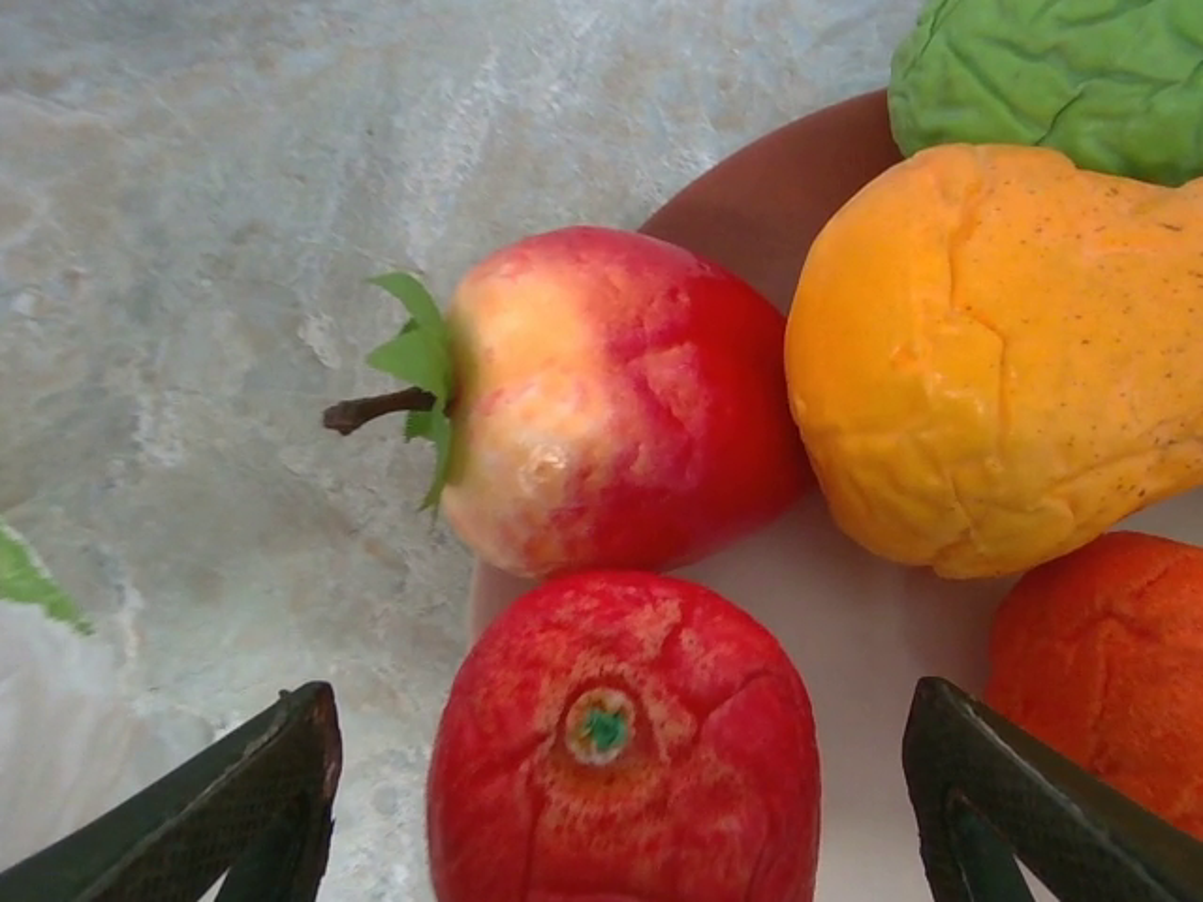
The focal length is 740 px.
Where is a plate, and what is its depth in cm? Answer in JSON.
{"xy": [752, 188], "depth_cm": 16.4}
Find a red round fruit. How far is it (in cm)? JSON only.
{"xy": [621, 754], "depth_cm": 8.4}
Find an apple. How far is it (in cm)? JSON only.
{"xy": [602, 395], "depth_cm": 10.3}
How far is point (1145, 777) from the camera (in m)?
0.088
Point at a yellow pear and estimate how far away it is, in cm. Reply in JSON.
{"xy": [978, 359], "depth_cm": 9.3}
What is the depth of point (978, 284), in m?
0.093
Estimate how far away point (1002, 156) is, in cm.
9.9
